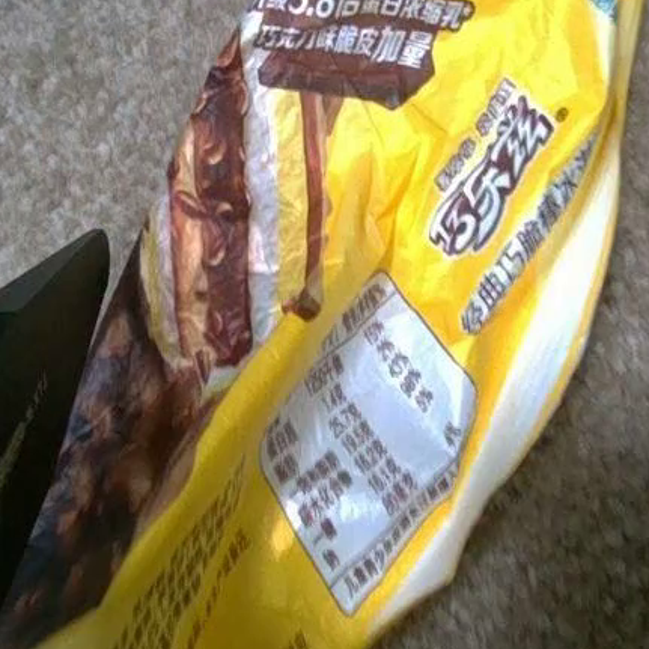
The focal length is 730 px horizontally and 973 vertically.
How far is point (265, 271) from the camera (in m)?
0.119
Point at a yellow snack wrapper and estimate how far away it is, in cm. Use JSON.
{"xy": [398, 193], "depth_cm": 12.4}
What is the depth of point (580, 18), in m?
0.124
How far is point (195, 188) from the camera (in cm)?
12.3
